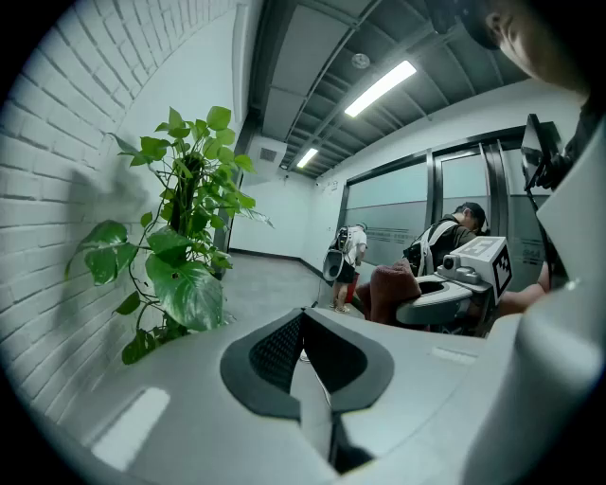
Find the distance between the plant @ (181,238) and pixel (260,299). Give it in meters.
about 1.890 m
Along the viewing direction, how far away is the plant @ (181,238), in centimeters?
about 36.3 cm
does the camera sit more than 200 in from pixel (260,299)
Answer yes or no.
no
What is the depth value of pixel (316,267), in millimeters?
about 3944 mm
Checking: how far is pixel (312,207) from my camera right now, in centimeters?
about 476.8 cm
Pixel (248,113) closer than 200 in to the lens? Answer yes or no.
yes
